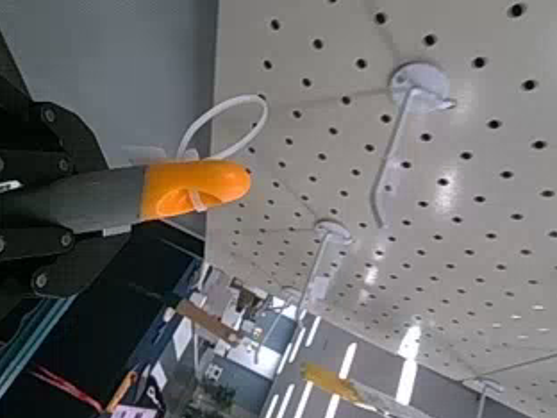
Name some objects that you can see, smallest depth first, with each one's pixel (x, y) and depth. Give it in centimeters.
1. white pegboard hook: [418, 88]; 22.5 cm
2. white pegboard hook: [331, 231]; 37.3 cm

